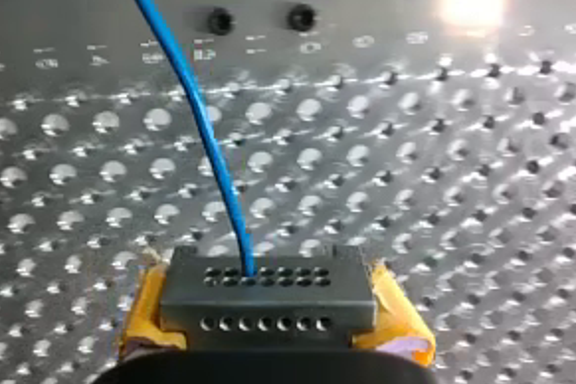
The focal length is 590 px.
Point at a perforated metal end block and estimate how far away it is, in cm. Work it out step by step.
Position in the image: (303, 305)
Endpoints: (161, 297), (373, 297)
Apparent span = 373 - 161 = 212 px
Physical span ≈ 4.0 cm
Distance = focal length * physical span / apparent span = 590 * 4.0 / 212 = 11.1 cm
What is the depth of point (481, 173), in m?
0.245
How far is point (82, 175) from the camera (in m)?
0.241
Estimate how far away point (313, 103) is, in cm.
23.4
